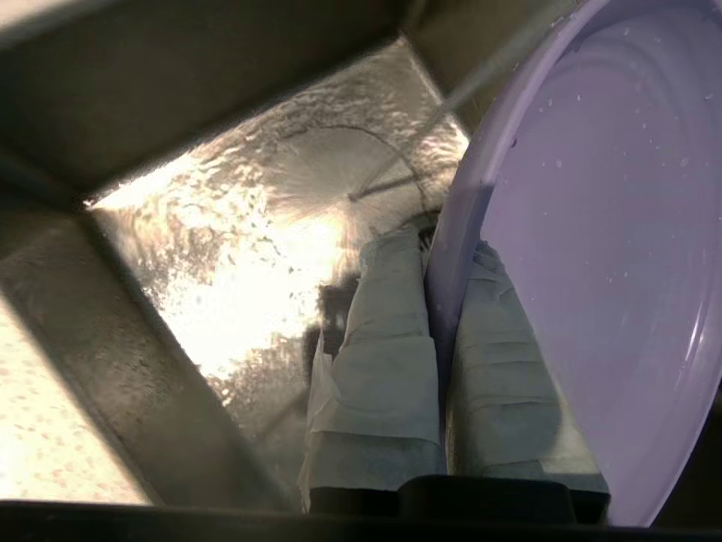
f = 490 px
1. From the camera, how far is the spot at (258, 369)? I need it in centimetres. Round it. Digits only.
47
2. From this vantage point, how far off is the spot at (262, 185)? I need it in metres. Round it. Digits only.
0.50
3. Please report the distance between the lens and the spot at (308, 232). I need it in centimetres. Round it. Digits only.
50
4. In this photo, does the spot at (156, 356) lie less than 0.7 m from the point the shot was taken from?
yes
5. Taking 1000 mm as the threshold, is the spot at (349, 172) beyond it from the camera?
no
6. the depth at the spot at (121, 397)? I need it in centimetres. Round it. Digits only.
29
